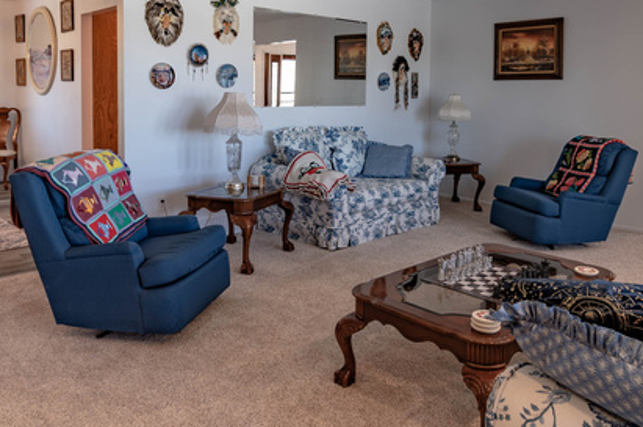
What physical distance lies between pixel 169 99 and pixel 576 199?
347 centimetres

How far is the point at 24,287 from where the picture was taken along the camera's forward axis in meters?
3.90

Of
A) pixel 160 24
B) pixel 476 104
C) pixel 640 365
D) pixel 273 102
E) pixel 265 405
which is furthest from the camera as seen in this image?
pixel 476 104

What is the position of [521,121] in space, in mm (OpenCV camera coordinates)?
(2230, -1072, 6310)

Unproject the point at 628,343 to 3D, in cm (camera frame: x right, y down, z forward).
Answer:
(62, 25, 122)

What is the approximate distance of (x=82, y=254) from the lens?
9.81 feet

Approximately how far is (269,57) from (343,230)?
1.89 metres

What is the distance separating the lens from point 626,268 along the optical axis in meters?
4.34

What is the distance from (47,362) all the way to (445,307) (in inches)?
73.6

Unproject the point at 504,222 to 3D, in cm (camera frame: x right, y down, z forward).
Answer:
(162, 3, 514)

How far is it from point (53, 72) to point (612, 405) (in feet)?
21.9

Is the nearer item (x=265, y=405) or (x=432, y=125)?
(x=265, y=405)

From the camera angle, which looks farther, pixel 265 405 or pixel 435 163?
pixel 435 163

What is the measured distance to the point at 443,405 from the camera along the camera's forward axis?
254 centimetres

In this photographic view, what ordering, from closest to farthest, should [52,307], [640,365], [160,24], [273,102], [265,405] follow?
[640,365]
[265,405]
[52,307]
[160,24]
[273,102]

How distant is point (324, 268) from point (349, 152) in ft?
5.43

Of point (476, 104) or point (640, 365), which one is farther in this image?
point (476, 104)

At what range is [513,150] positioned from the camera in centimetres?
647

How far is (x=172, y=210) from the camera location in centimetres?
508

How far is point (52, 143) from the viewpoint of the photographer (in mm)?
6780

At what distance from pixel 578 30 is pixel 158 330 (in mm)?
4957

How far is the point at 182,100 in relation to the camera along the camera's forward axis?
491 centimetres

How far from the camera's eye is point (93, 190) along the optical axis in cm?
321
